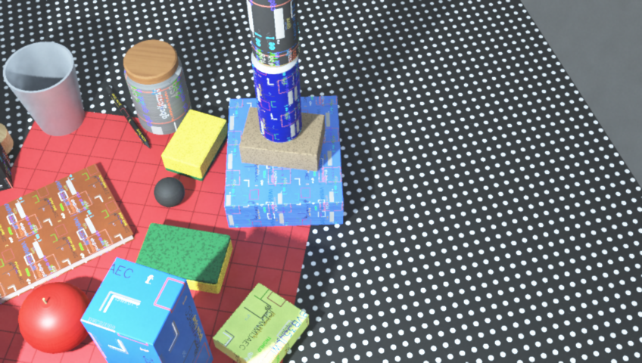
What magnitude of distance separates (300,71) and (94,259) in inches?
16.00

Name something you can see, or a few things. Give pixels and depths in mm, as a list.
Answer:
- sponge [187,255]: 929 mm
- box [145,318]: 700 mm

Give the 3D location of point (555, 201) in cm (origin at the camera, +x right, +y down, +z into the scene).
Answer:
(30.7, 2.6, 100.4)

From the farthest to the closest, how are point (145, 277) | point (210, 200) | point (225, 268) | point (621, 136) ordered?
point (621, 136)
point (210, 200)
point (225, 268)
point (145, 277)

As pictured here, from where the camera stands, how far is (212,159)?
1.040 m

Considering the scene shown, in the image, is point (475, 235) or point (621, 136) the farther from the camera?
point (621, 136)

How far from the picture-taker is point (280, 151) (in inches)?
37.33

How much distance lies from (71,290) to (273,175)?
277 millimetres

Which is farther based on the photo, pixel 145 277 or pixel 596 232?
pixel 596 232

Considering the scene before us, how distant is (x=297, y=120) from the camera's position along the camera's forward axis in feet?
3.064

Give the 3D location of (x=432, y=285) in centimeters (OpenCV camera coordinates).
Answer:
(13.7, 12.7, 93.7)

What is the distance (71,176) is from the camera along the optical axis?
40.22 inches

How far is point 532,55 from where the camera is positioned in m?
1.154

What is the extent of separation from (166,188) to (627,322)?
1.922 feet

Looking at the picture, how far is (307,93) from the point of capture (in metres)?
1.117

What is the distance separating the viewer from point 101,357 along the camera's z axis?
2.917 feet

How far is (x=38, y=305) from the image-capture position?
0.846 meters

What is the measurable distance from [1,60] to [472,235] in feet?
2.455
